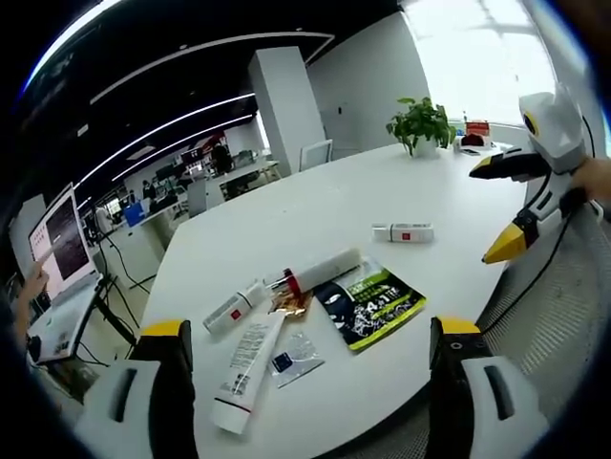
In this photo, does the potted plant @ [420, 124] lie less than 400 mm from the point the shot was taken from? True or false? false
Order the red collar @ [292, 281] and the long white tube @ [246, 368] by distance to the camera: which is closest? the long white tube
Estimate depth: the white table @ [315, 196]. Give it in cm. 73.3 cm
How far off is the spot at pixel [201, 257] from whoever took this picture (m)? 0.526 m
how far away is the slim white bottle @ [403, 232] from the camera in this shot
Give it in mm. 345 mm
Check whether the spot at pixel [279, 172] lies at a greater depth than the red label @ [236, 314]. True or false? true
